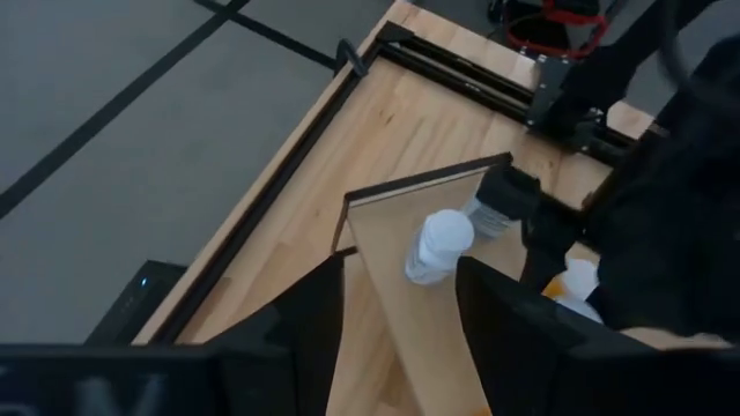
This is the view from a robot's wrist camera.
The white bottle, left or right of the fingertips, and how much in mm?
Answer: 43 mm to the right
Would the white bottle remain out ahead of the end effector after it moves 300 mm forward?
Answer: No
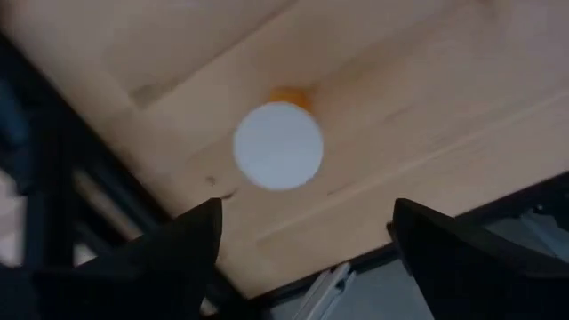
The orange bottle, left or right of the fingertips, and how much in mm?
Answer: 15 mm to the left
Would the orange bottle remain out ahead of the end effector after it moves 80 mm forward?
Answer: No
